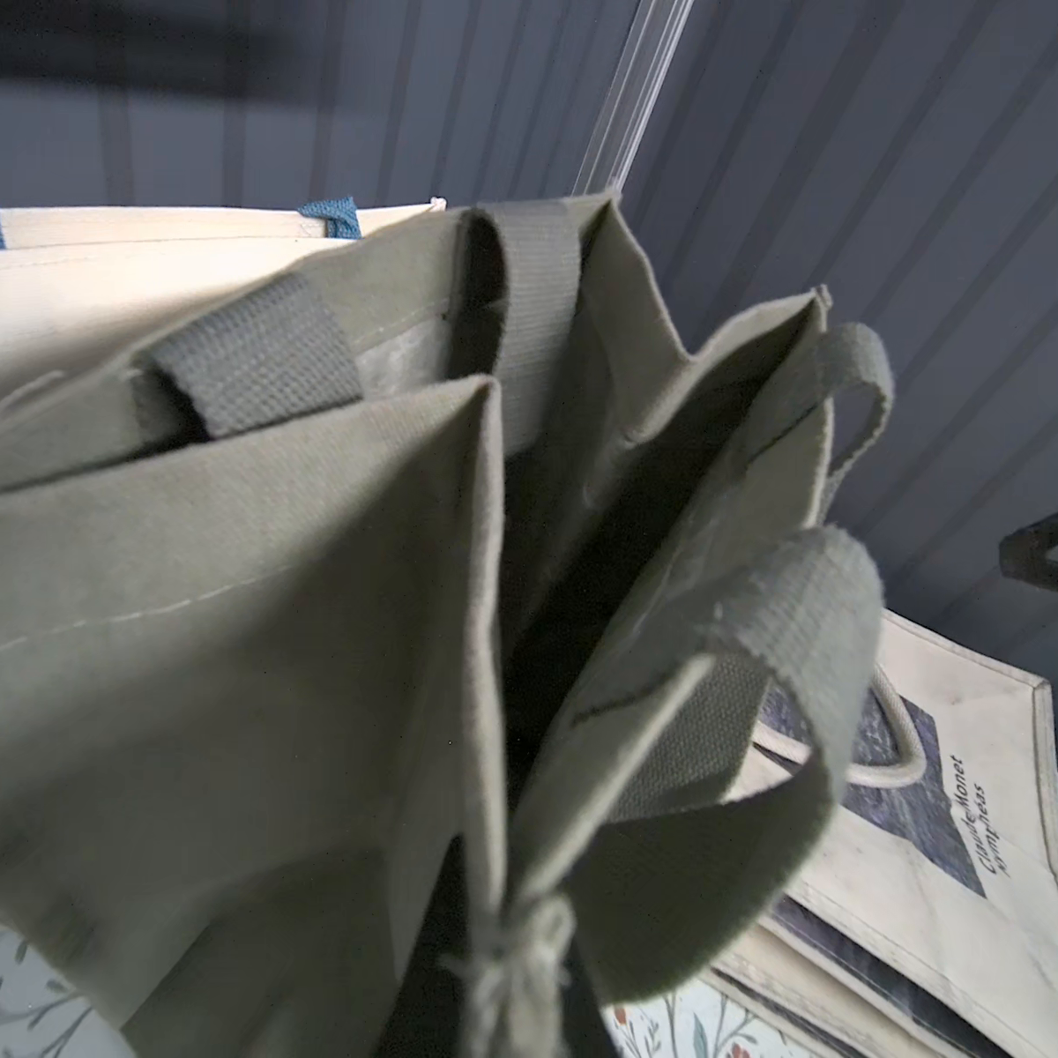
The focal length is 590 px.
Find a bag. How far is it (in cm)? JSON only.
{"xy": [142, 633], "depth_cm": 10.0}
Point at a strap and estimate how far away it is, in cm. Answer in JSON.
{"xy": [259, 361], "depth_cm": 9.2}
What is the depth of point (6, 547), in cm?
8.0
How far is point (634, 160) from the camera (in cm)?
58.7
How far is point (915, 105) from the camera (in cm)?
46.9
